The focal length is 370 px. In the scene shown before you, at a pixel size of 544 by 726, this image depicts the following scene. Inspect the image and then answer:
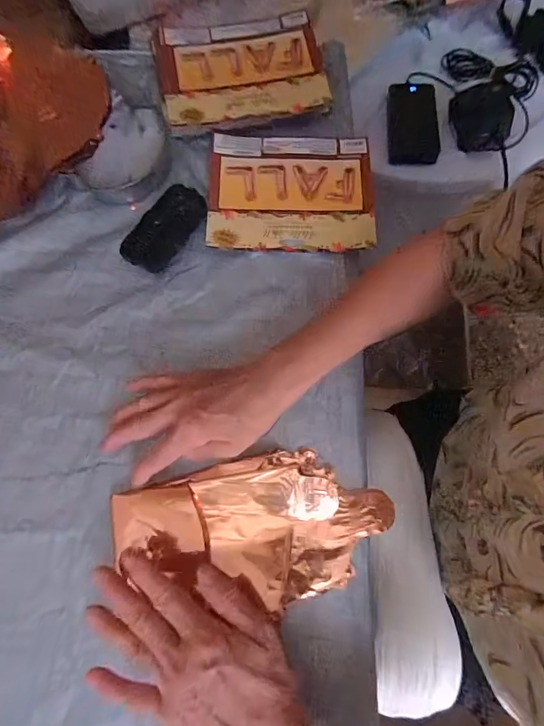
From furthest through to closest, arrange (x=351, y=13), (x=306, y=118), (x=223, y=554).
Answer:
(x=351, y=13) → (x=306, y=118) → (x=223, y=554)

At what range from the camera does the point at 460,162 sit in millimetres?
578

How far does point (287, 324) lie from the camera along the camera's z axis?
1.303 ft

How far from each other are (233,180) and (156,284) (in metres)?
0.159

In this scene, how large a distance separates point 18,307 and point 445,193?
0.624 metres

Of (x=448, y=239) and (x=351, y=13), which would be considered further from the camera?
(x=351, y=13)

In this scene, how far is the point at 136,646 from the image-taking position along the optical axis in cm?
27.2

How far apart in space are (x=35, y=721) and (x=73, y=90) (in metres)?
0.649

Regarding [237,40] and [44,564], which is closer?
[44,564]

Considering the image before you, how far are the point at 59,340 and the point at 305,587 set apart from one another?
0.350m

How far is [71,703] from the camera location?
30.0 centimetres

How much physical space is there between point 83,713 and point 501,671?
0.329 m

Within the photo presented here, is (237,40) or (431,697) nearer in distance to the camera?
(431,697)

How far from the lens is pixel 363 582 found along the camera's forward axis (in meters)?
0.387

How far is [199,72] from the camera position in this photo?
47.1 cm

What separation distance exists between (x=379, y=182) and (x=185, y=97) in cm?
31.2

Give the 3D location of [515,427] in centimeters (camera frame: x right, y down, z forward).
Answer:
(17.4, 4.6, 25.7)

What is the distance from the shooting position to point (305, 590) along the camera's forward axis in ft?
1.039

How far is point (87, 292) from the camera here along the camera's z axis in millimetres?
420

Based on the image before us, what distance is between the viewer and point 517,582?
0.236 metres

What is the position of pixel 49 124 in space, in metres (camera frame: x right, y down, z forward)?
(-0.271, -0.291, 0.459)

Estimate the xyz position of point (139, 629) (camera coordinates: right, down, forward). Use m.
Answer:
(-0.101, 0.203, 0.275)

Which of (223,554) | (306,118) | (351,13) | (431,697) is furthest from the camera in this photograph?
(351,13)
